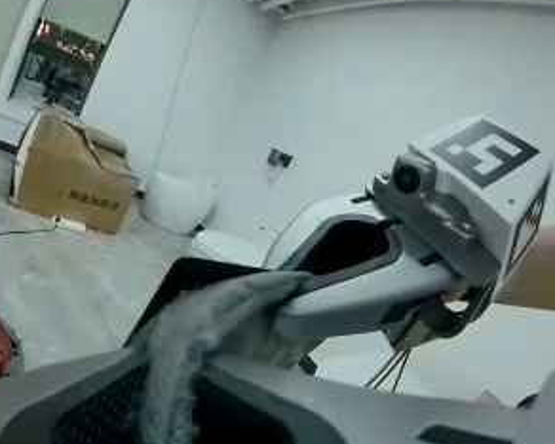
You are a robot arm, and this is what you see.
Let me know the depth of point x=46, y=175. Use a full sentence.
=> Relative to the camera, point x=46, y=175 sits at a depth of 4.4 ft.
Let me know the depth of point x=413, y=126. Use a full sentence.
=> Relative to the camera, point x=413, y=126 sits at a depth of 5.9 ft.
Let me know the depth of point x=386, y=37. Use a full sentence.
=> Relative to the camera, point x=386, y=37 sits at a depth of 6.7 ft.
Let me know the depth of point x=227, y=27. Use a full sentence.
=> Relative to the camera, point x=227, y=27 sits at a depth of 8.9 ft.
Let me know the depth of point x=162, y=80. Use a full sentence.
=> Relative to the camera, point x=162, y=80 sits at a depth of 8.3 ft.
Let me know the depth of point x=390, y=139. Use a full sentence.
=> Relative to the camera, point x=390, y=139 sits at a depth of 6.2 ft.
